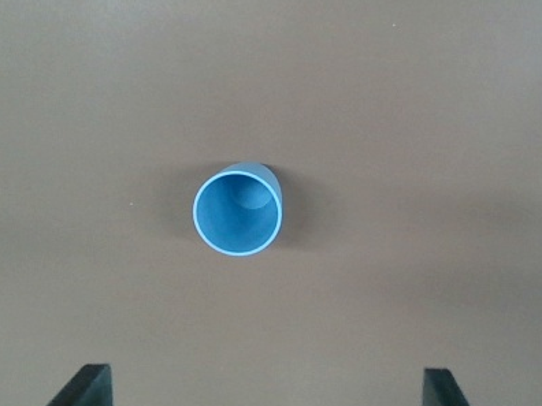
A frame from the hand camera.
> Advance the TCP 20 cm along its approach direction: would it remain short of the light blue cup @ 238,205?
yes
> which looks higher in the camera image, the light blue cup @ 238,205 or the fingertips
the light blue cup @ 238,205
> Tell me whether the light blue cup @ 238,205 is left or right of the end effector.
left
